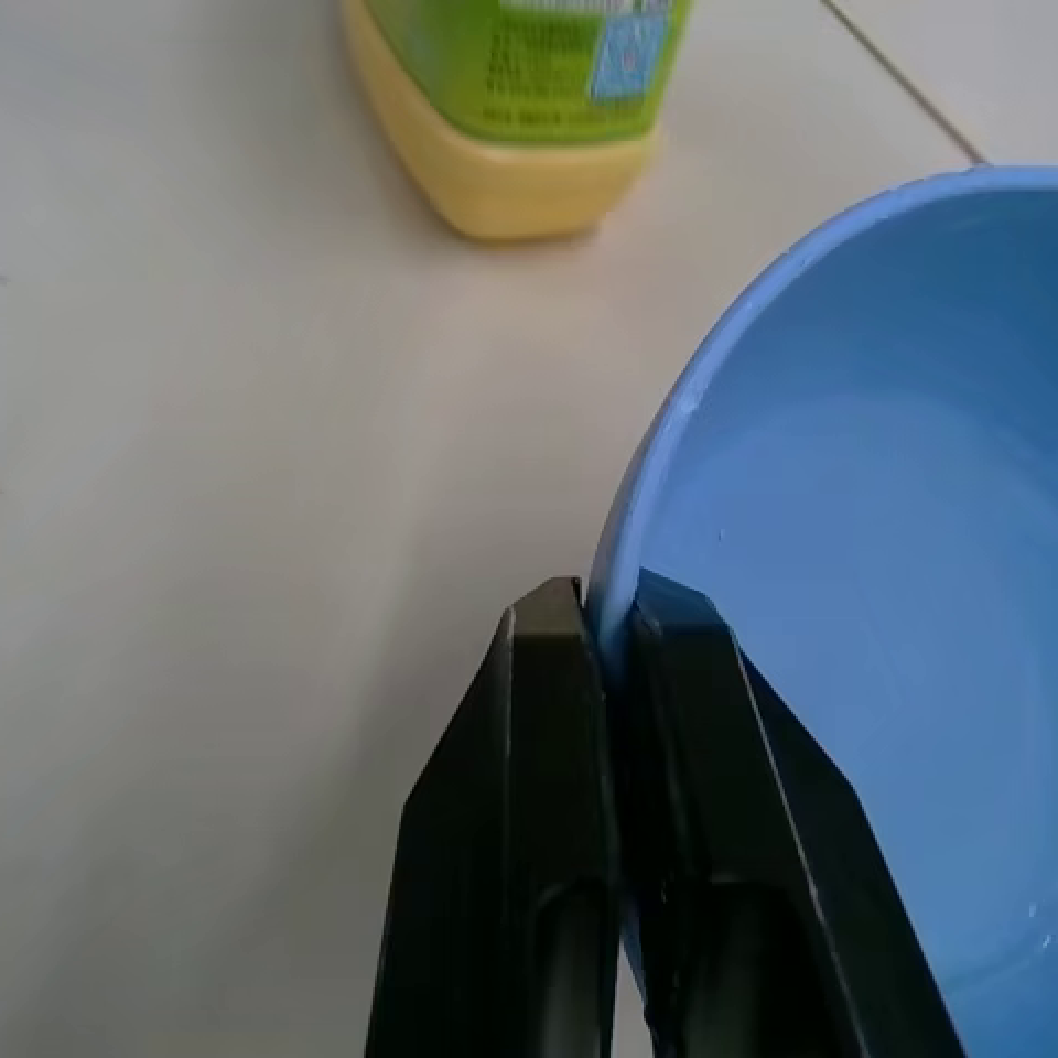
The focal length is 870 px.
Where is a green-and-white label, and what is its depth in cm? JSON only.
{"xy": [523, 71], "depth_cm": 19.3}
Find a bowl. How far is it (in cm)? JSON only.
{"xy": [959, 463], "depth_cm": 14.1}
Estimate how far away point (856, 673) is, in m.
0.135
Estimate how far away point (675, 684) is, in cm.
7.0
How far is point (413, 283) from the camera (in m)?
0.220
